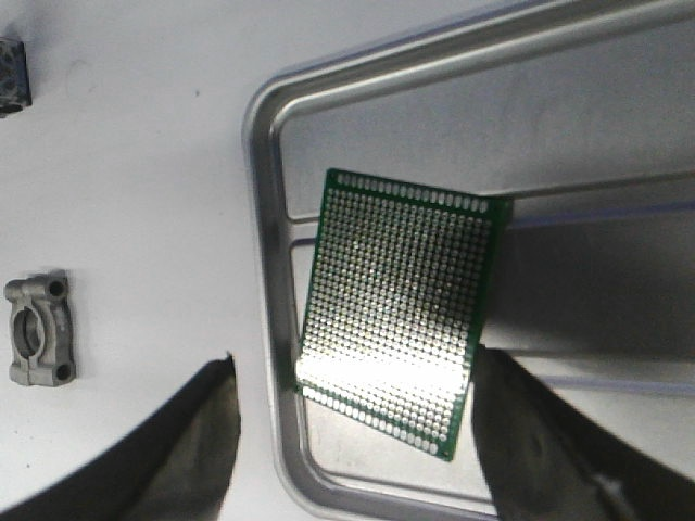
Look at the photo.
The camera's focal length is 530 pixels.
forward gap from the gripper tips along the gripper's pointing direction to the metal tray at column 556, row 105: 1.8 in
the metal tray height off gripper centerline, wrist view: up: 2.2 in
the metal tray left-right offset relative to the gripper: right: 2.0 in
